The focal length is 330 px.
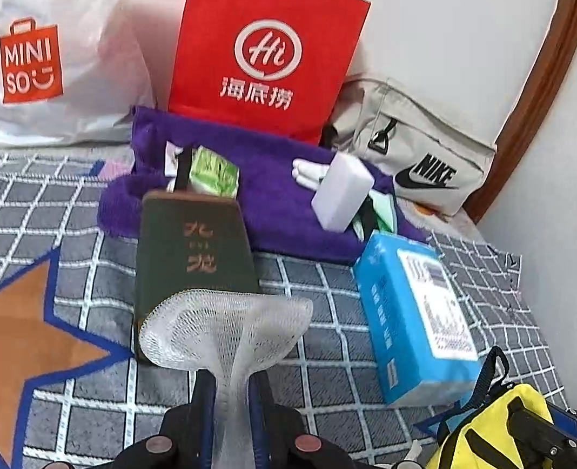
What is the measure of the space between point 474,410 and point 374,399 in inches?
4.11

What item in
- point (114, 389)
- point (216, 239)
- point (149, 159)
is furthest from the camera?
point (149, 159)

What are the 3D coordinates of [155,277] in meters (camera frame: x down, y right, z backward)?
(0.024, -0.077, -0.182)

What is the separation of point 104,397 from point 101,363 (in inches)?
0.97

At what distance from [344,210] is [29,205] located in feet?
1.102

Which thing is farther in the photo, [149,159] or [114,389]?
[149,159]

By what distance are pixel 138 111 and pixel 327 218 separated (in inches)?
10.31

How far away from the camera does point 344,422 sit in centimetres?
21.7

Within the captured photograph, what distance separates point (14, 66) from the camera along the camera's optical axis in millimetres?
239

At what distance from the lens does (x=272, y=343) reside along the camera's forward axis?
12.7 centimetres

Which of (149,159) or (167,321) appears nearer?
(167,321)

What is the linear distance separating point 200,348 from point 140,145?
0.292 metres

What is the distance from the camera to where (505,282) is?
0.512 metres

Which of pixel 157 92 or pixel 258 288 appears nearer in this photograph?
pixel 258 288

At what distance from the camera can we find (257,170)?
0.430m

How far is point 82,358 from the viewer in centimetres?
17.9

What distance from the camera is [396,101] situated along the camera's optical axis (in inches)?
18.74

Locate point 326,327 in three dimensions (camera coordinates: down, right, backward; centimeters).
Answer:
(8.0, 3.4, -28.3)

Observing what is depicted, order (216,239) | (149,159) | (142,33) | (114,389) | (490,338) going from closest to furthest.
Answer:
1. (114,389)
2. (216,239)
3. (149,159)
4. (490,338)
5. (142,33)

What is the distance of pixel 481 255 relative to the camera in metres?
0.543

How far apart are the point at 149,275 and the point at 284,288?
0.460ft

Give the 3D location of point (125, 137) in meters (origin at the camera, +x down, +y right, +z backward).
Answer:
(-0.134, -0.203, -0.382)

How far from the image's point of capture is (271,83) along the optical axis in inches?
16.44
